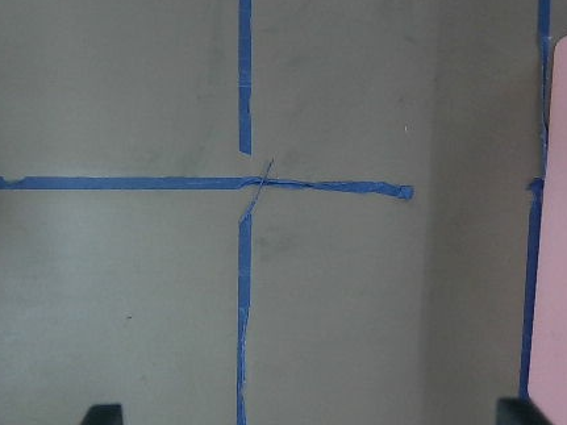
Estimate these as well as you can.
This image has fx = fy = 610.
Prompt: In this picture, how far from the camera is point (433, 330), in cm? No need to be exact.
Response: Its depth is about 51 cm.

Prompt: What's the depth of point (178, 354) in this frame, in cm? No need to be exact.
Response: 50 cm or so.

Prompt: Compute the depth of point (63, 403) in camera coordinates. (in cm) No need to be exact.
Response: It's roughly 49 cm from the lens.

